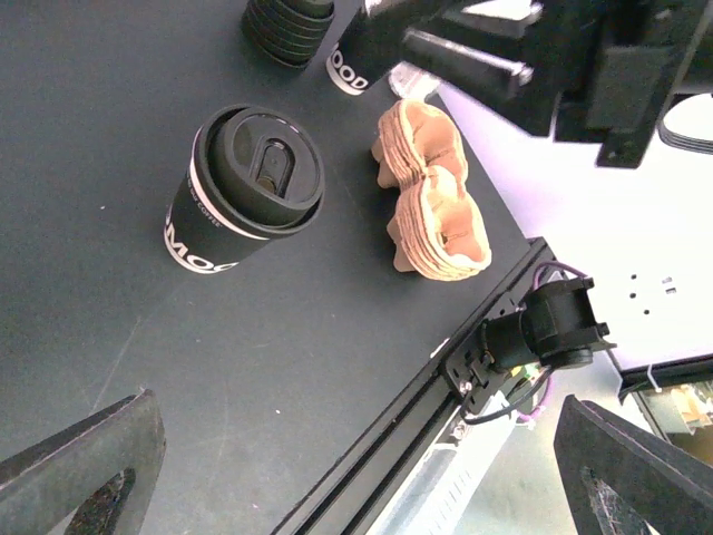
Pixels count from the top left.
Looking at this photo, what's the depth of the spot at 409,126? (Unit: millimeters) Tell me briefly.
Seen from the camera, the spot at 409,126 lies at a depth of 480 mm.

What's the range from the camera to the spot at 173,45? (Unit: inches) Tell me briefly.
The estimated depth of the spot at 173,45 from the camera is 16.2 in.

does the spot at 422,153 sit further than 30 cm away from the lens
yes

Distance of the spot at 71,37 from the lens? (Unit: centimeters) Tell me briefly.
Seen from the camera, the spot at 71,37 lies at a depth of 35.0 cm.

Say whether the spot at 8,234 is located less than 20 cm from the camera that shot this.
no

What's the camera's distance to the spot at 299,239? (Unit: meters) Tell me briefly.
From where the picture was taken, the spot at 299,239 is about 0.424 m away.

